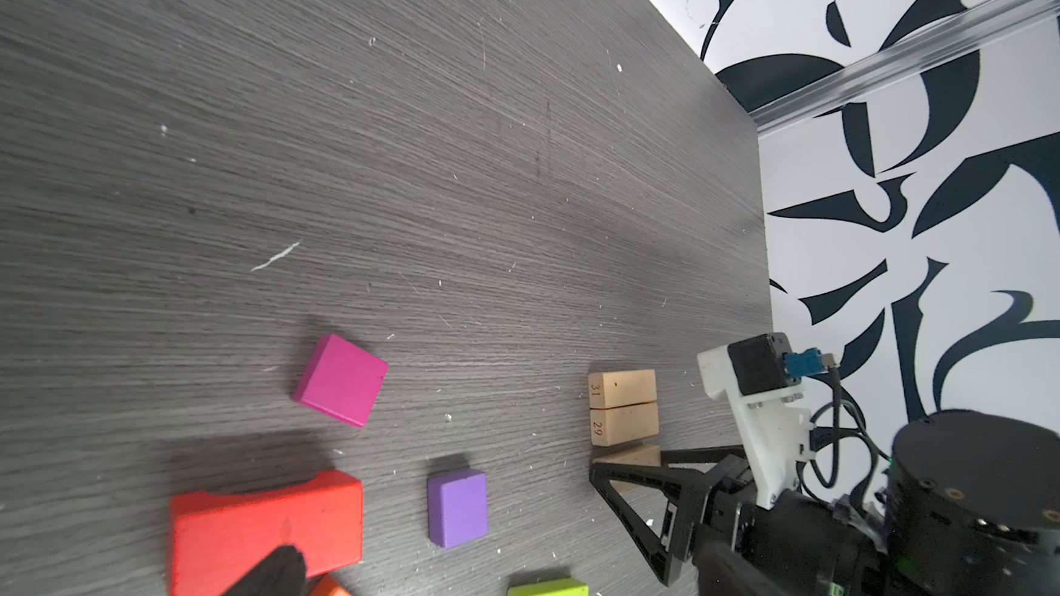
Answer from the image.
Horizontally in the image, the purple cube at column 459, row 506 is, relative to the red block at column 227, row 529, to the right.
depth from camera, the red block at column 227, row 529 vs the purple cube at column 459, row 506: closer
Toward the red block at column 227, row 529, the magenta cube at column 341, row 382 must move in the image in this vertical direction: down.
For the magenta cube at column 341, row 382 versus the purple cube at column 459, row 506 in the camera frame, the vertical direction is up.
